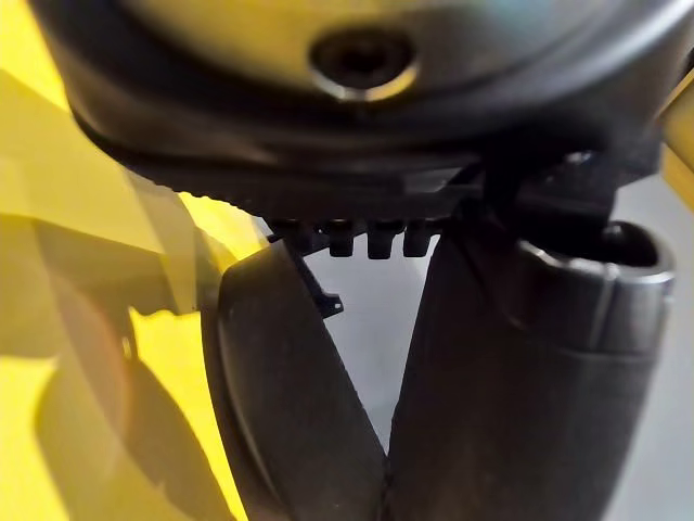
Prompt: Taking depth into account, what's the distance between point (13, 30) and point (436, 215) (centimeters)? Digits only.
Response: 13

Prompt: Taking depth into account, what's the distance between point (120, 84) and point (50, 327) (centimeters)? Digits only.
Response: 5

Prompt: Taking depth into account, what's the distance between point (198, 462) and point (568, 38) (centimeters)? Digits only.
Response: 12

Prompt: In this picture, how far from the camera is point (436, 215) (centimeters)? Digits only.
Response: 7

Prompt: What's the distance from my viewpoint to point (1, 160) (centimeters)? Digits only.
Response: 7

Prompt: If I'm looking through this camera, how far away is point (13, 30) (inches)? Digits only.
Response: 3

